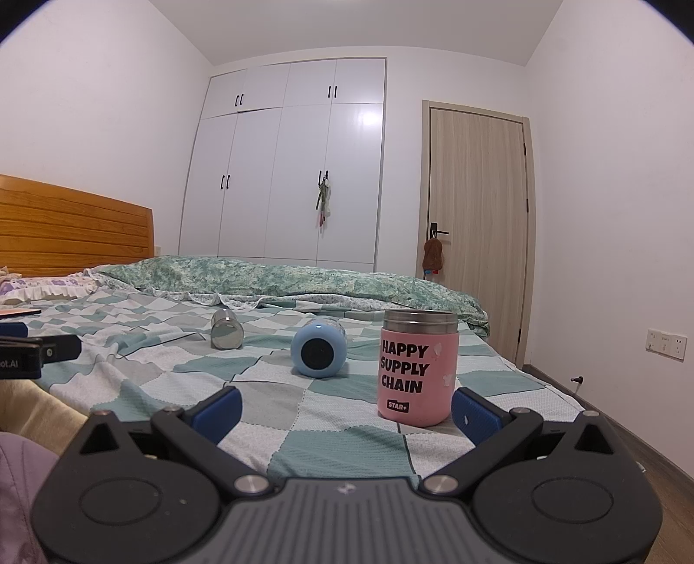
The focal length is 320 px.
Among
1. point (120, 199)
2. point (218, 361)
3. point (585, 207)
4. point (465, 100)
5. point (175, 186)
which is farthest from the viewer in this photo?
point (175, 186)

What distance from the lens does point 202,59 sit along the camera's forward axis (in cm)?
217.4

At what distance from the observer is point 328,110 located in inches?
90.37

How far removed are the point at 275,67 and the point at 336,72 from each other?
1.976 ft

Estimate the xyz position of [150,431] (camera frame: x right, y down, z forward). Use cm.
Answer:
(-5.9, 3.5, 7.7)

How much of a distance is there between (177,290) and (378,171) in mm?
1729

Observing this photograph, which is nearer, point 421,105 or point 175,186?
point 421,105

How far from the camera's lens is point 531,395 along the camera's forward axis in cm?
32.8

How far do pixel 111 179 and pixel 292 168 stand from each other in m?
1.427

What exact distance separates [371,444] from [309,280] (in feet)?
3.371

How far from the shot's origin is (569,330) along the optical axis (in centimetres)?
169.5

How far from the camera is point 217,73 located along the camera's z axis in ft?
7.805

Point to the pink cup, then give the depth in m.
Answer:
(417,368), 0.293 m

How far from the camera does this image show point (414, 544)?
42 millimetres

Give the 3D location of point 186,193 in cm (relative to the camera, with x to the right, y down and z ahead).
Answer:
(-148.9, -108.5, 253.0)

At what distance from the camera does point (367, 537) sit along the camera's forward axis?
0.143 feet

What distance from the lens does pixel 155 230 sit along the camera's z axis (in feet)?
7.348
